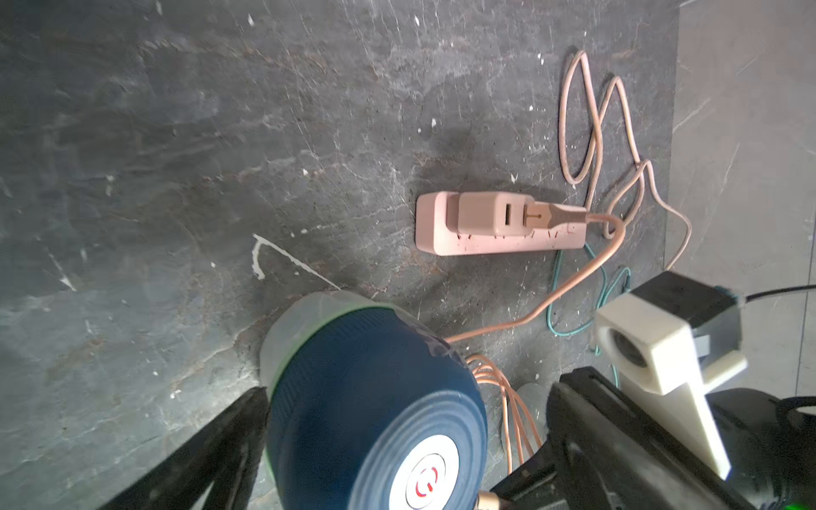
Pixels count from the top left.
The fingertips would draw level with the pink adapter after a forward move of 110 millimeters.
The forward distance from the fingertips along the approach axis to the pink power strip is 125 millimeters.
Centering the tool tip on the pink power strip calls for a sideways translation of 25 millimeters to the right.
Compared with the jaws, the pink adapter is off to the right.
